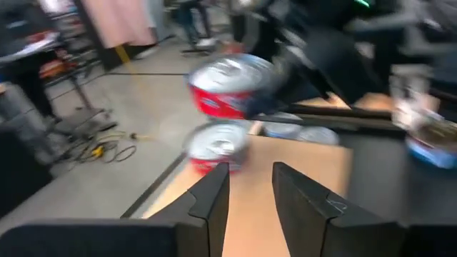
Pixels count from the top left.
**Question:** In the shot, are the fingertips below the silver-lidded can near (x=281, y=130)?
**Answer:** Yes.

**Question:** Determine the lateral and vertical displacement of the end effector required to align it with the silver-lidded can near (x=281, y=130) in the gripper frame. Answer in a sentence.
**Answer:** You'd move 10.8 centimetres to the right and 13.1 centimetres down.

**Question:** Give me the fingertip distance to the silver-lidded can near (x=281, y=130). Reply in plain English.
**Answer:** Distance from the fingertips to the silver-lidded can near (x=281, y=130): 44.8 centimetres.

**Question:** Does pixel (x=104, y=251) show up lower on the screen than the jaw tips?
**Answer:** Yes.

